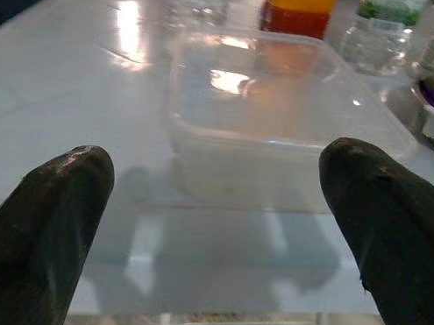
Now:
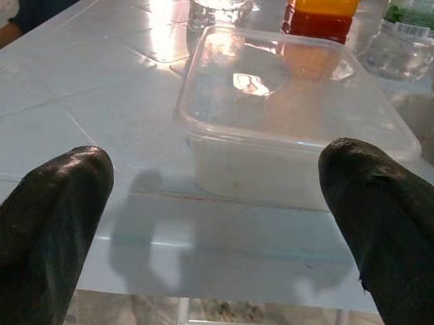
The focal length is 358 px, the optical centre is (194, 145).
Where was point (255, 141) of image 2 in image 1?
[251, 145]
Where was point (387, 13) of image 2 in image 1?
[360, 9]
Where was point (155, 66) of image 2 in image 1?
[131, 66]
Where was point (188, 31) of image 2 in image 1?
[163, 29]
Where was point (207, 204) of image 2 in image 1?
[199, 212]
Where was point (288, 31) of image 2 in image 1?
[268, 29]
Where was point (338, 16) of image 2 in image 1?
[317, 12]
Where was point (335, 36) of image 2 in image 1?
[314, 32]
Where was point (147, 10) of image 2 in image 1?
[116, 8]
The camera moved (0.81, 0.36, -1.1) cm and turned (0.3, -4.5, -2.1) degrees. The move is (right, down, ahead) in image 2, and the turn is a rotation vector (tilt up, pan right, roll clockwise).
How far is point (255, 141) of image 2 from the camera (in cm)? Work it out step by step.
In image 1: (251, 145)
Lens distortion: small
With the camera's turn undone = (251, 145) rotated by (-0.3, 4.5, 2.1) degrees = (280, 150)
Shift in x = 280 - 255 = 25 px
Pixels from centre = 280 - 194 = 86 px
Depth = (focal length · move right - pixels from centre · move ahead) / shift = (358 · 0.81 - 86 · (-1.1)) / 25 = (289.98 - (-94.6)) / 25 = 384.58 / 25 = 15.4 cm
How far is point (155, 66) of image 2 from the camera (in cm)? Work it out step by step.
In image 1: (131, 66)
Lens distortion: small
With the camera's turn undone = (131, 66) rotated by (-0.3, 4.5, 2.1) degrees = (163, 67)
Shift in x = 163 - 155 = 8 px, too small to triangulate
Depth ≈ 35.2 cm
